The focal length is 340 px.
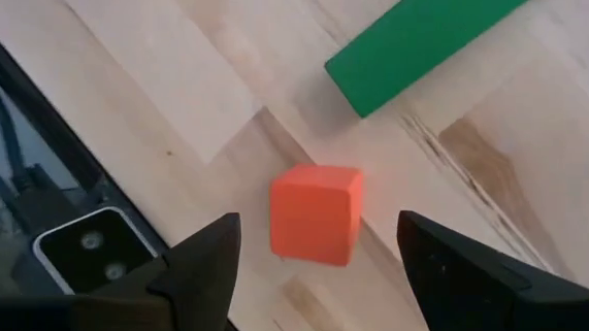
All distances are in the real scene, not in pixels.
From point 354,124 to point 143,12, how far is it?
4.44 inches

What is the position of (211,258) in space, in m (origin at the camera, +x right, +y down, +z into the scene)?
(-0.019, 0.022, 0.078)

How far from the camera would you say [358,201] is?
13.0 centimetres

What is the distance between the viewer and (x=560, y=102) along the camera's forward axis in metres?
0.114

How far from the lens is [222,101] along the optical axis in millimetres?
154

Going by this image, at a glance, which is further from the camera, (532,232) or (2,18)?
(2,18)

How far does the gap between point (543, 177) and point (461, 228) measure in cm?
3.3

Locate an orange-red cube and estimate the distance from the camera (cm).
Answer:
[315,212], 11.8 cm

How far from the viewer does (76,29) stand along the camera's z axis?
172 mm

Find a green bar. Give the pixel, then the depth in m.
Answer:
[429,38], 0.114 m

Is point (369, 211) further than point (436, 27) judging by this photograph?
Yes

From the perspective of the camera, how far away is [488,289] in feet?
0.210

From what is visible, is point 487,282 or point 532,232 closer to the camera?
point 487,282

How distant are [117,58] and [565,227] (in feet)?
0.683

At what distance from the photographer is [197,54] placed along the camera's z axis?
153 millimetres

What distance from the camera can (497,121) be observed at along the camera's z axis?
0.121 meters

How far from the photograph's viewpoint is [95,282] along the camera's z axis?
0.482 ft

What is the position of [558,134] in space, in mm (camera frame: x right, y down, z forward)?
(92, -11, 116)

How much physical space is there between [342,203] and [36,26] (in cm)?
19.3
